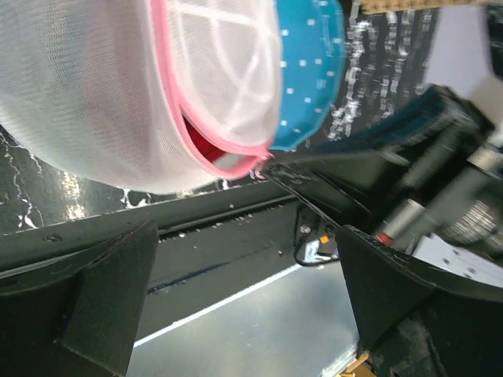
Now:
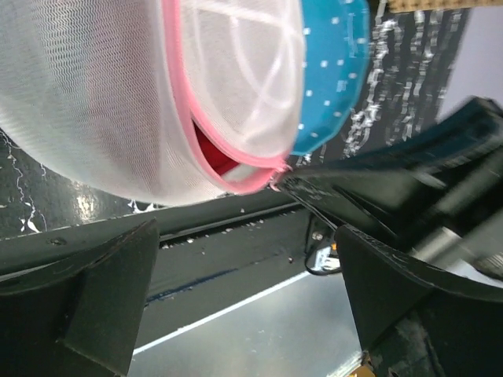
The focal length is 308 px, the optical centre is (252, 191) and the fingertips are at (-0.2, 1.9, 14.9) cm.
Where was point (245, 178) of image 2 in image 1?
[232, 166]
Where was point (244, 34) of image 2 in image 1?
[224, 34]
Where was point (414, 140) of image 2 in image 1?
[381, 125]
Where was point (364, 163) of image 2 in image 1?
[338, 147]
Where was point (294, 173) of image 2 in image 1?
[276, 160]
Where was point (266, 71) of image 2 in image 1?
[245, 67]
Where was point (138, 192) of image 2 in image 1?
[132, 176]
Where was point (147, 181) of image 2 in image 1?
[140, 169]
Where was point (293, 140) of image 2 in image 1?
[274, 132]
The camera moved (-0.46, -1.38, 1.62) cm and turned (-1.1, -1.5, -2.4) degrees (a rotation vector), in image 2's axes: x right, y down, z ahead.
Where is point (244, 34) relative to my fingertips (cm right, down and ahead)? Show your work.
In image 1: (224, 34)
Lens distortion: small
With the camera's turn undone = (224, 34) rotated by (1.1, 1.5, 2.4) degrees = (239, 26)
Shift in y = 26 − 34 = -8 px, too small to triangulate
Depth by eye ≈ 14.3 cm
Right of the camera = (x − centre x) × depth ÷ focal length = (244 − 252) × 14.3 ÷ 308 = -0.4 cm
Down from the camera = (y − centre y) × depth ÷ focal length = (34 − 191) × 14.3 ÷ 308 = -7.3 cm
Offset = (right, down, depth) − fingertips = (-0.4, -7.3, 14.3) − (-0.2, 1.9, 14.9) = (-0.2, -9.2, -0.6) cm
Between the fingers? no
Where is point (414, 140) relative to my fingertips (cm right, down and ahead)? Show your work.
In image 1: (381, 125)
Lens distortion: small
With the camera's turn undone = (381, 125) rotated by (1.1, 1.5, 2.4) degrees = (394, 124)
Shift in x = 394 − 414 = -20 px
Pixels from centre = 394 − 252 = 142 px
Depth = (focal length × move right − pixels from centre × move ahead) ÷ shift = (308 × (-0.46) − 142 × 1.62) ÷ (-20) = (-141.68 − 230.04) ÷ (-20) = -371.72 ÷ (-20) = 18.6 cm
Right of the camera = (x − centre x) × depth ÷ focal length = (414 − 252) × 18.6 ÷ 308 = 9.8 cm
Down from the camera = (y − centre y) × depth ÷ focal length = (140 − 191) × 18.6 ÷ 308 = -3.1 cm
Offset = (right, down, depth) − fingertips = (9.8, -3.1, 18.6) − (-0.2, 1.9, 14.9) = (10.0, -5.0, 3.7) cm
Between the fingers? no
